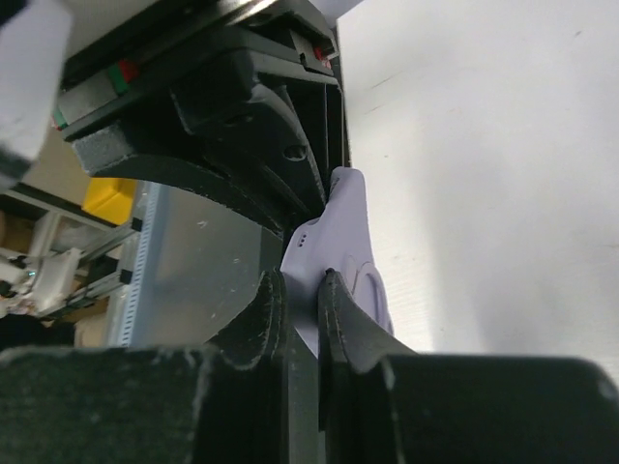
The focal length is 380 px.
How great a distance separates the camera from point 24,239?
224.8 centimetres

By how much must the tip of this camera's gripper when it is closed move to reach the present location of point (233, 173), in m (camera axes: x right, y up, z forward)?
(-0.026, 0.039, -0.015)

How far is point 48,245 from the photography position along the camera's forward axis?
2.196 metres

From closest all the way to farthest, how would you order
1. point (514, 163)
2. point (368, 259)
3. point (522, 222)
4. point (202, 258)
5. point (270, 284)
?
point (270, 284) < point (368, 259) < point (522, 222) < point (514, 163) < point (202, 258)

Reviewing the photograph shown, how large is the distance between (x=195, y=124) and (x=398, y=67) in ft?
1.588

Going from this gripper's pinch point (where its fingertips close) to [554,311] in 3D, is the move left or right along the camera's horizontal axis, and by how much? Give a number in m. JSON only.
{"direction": "right", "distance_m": 0.197}

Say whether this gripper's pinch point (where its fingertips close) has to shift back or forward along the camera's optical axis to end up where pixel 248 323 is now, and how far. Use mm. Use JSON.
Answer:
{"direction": "back", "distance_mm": 59}

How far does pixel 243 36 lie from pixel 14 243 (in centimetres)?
275.0

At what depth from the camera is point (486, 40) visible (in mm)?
438

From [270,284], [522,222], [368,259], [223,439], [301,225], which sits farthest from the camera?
[522,222]

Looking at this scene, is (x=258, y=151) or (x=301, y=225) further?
(x=301, y=225)

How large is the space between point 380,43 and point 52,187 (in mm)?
2252

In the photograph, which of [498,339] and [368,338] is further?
[498,339]

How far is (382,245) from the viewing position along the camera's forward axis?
0.423 m

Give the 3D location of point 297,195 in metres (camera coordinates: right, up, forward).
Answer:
(-0.005, 0.015, 0.149)

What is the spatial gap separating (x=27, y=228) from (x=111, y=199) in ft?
2.121

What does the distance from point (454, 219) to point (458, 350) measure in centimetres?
12.8

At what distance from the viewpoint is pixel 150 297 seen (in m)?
0.691

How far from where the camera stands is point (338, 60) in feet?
1.994

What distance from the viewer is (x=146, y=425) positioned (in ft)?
0.097

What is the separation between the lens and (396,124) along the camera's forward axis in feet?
1.556

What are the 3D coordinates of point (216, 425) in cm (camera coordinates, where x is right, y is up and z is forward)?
(-0.8, -1.6, 3.1)

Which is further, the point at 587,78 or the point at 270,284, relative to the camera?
the point at 587,78

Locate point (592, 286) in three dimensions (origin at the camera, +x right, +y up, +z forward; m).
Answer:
(0.220, -0.041, 0.291)

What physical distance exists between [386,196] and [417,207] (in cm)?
4.4

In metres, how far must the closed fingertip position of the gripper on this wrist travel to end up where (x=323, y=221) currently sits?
0.024

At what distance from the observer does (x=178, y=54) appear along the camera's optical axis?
89 millimetres
